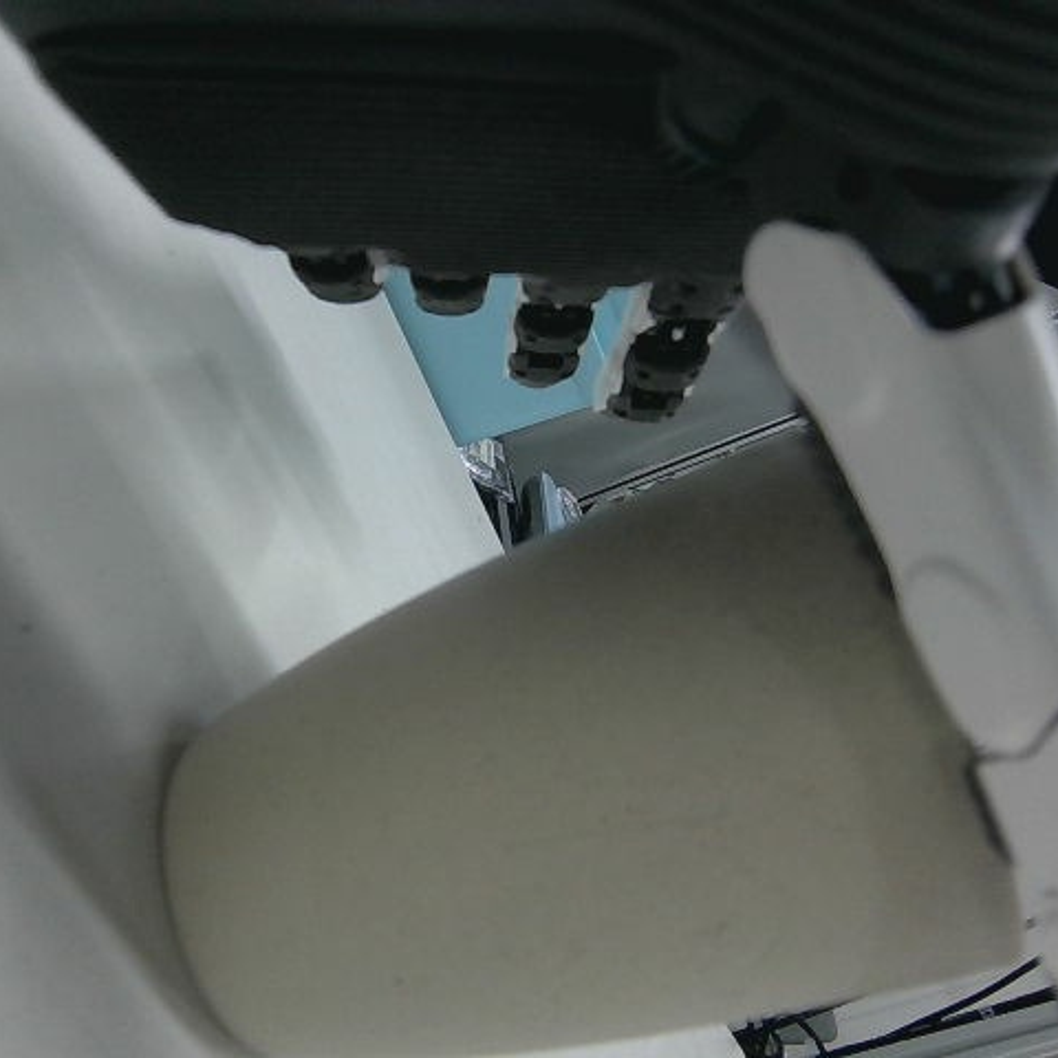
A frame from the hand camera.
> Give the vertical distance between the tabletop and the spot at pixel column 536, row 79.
Its height is 9.0 centimeters.
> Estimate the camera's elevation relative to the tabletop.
It's 8.7 centimeters up.
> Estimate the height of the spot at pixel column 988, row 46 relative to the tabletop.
It's 11.9 centimeters up.
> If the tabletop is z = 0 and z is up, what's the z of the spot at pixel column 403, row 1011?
It's 3.1 centimeters up.
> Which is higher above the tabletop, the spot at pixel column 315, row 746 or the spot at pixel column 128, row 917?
The spot at pixel column 315, row 746 is higher.
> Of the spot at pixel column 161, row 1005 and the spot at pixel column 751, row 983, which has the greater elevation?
The spot at pixel column 751, row 983 is higher.
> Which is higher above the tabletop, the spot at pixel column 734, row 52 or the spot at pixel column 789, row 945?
The spot at pixel column 734, row 52 is higher.
